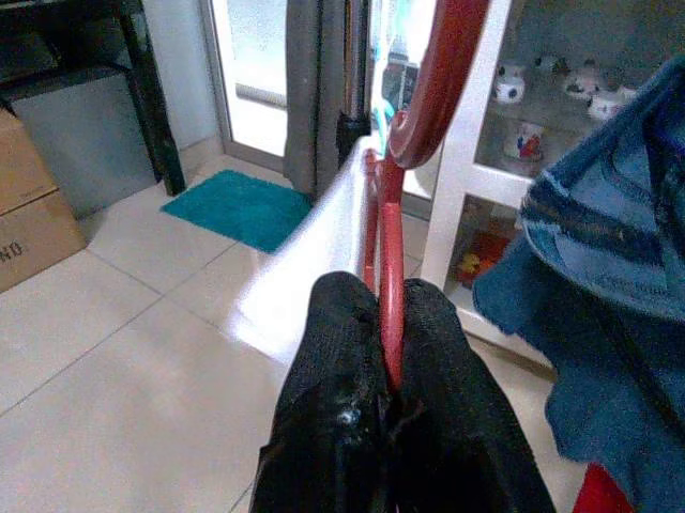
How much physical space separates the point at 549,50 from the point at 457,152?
226 millimetres

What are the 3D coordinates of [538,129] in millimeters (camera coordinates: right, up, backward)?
(363, 226, -806)

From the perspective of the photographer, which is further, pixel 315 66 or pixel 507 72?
pixel 315 66

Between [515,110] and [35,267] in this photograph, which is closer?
[515,110]

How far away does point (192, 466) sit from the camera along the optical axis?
857 millimetres

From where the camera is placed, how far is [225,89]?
168.9 centimetres

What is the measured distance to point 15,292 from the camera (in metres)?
1.22

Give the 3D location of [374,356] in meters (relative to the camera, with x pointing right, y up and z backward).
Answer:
(0.005, -0.016, -0.067)

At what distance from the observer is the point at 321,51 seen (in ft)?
3.78

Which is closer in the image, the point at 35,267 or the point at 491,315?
the point at 491,315

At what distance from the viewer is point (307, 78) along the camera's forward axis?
1.20 meters

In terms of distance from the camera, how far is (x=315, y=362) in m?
0.07

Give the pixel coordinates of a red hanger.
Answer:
[428, 103]

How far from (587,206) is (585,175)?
2.4 cm

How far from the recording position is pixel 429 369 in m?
0.07

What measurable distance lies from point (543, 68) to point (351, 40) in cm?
59.0

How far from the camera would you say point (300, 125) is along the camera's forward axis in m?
1.31

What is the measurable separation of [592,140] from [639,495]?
0.30m
